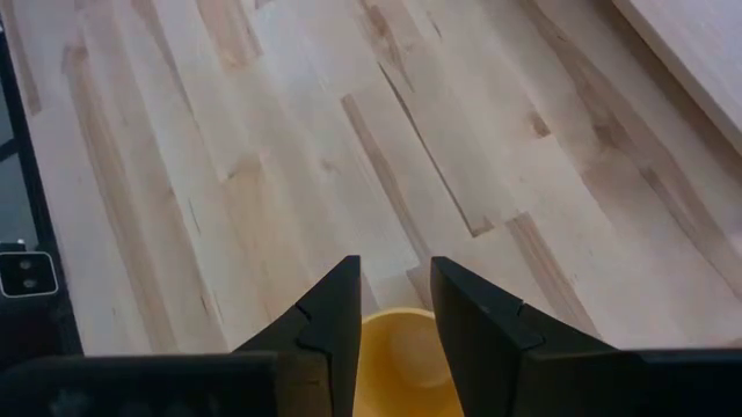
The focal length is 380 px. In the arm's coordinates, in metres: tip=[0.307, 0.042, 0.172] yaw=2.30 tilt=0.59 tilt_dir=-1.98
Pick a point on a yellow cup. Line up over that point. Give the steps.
Yellow cup: at (406, 388)
Where the gripper would land: (451, 273)
Gap right in the picture ≈ -0.035 m
Gap up in the picture ≈ -0.084 m
Picture right, in the arm's axes = (cos(yaw), sin(yaw)) = (cos(2.30), sin(2.30)) = (-0.666, 0.746)
Picture up, in the arm's axes = (-sin(yaw), cos(yaw)) = (-0.746, -0.666)
Move = gap right × picture right + gap up × picture up = -0.035 × (-0.666, 0.746) + (-0.084) × (-0.746, -0.666) = (0.086, 0.030) m
Goal = tip + move = (0.307, 0.042) + (0.086, 0.030) = (0.393, 0.072) m
Length of the move = √(0.086² + 0.030²) = 0.091 m
Lined up before moving (within 0.02 m)? 0.091 ≥ 0.02, so no
